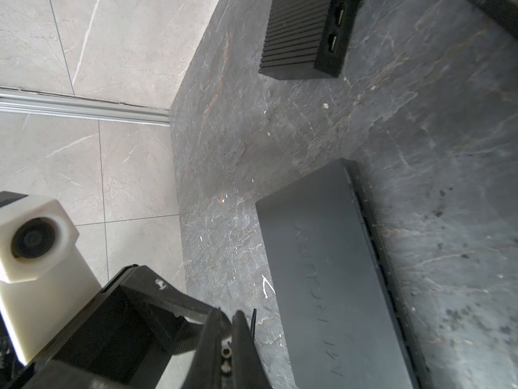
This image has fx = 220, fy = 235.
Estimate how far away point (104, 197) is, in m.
0.591
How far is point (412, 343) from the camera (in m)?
0.132
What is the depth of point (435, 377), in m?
0.127
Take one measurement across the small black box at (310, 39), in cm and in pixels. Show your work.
Physical span ≈ 6.8 cm
Edge pixels: (265, 39), (348, 39)
Apparent span = 348 − 265 = 83 px
